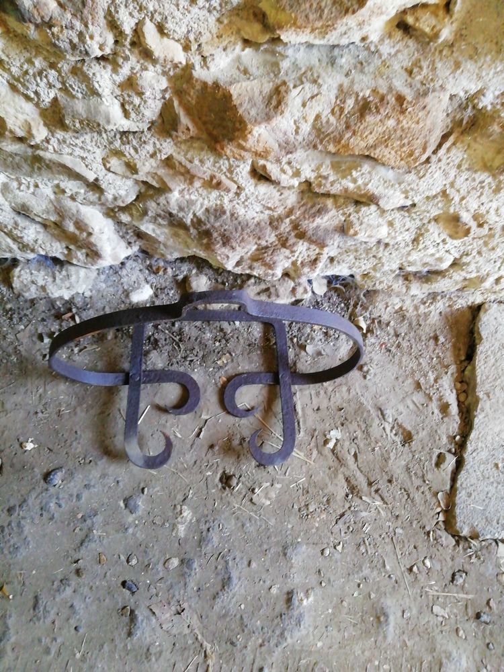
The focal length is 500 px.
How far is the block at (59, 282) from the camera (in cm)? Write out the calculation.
Opposite edges: (9, 278), (92, 284)
Actual span ~ 17.2 cm
Span in pixels = sqrt((92 - 9)**2 + (284 - 278)**2) = 83 px
Depth = focal length * actual span / span in pixels = 500 * 17.2 / 83 = 103.6 cm
